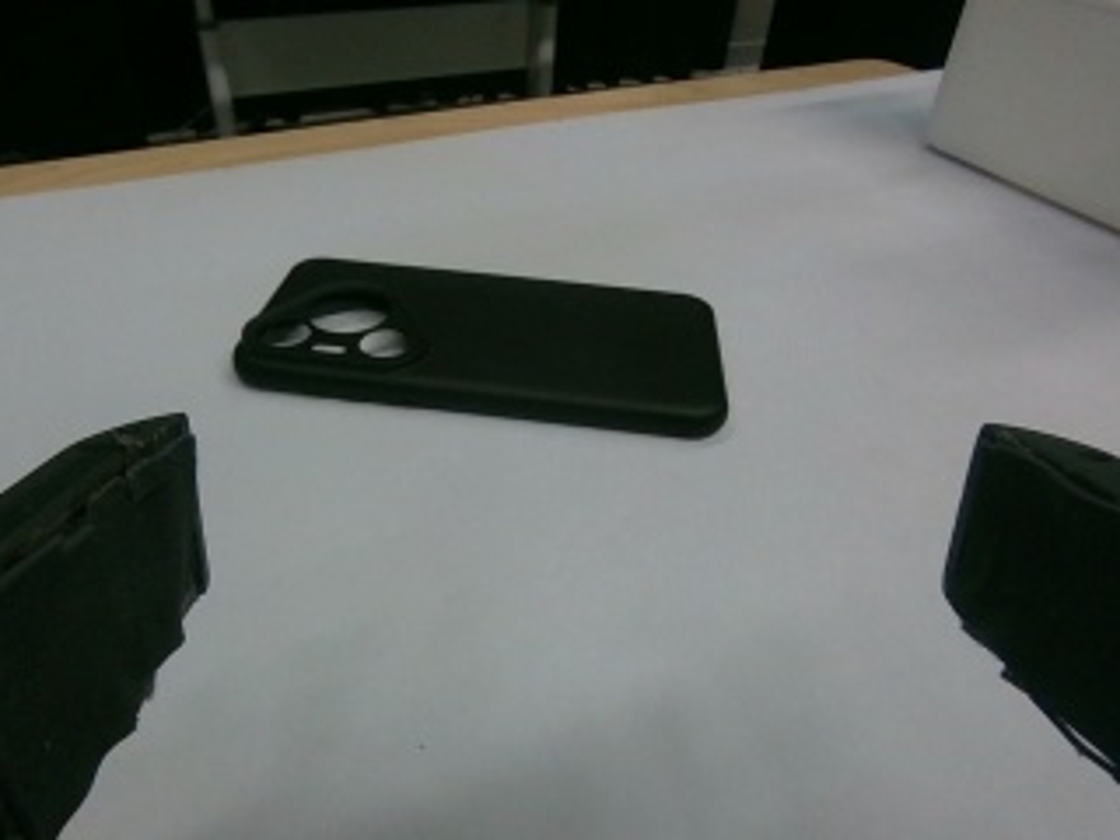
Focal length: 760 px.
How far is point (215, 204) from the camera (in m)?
0.357
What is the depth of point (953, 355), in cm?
28.6
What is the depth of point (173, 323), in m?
0.280
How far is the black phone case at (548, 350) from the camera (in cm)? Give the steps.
True size: about 16.0 cm
Opposite edges: (257, 318), (723, 370)
Apparent size = sqrt((723 - 257)^2 + (370 - 318)^2) = 469 px
Distance = focal length * true size / apparent size = 760 * 16.0 / 469 = 25.9 cm
